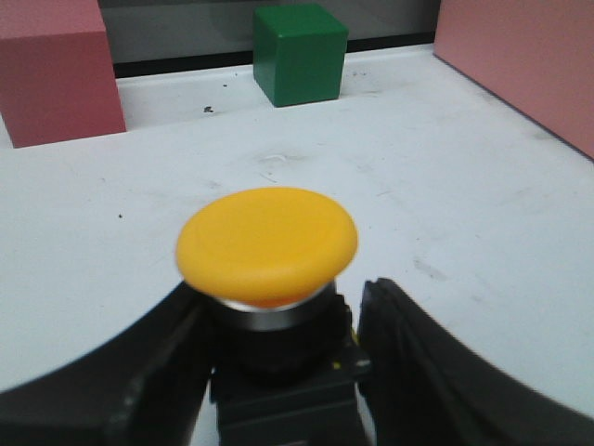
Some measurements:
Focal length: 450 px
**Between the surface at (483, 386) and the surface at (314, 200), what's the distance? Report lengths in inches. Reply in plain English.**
As the crow flies, the surface at (483, 386) to the surface at (314, 200) is 2.2 in.

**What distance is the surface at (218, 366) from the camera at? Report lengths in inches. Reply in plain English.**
The surface at (218, 366) is at a depth of 4.3 in.

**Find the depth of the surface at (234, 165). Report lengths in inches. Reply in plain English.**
From where the picture was taken, the surface at (234, 165) is about 9.9 in away.

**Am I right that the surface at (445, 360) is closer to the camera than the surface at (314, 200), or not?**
yes

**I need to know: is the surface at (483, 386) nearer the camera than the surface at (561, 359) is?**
yes

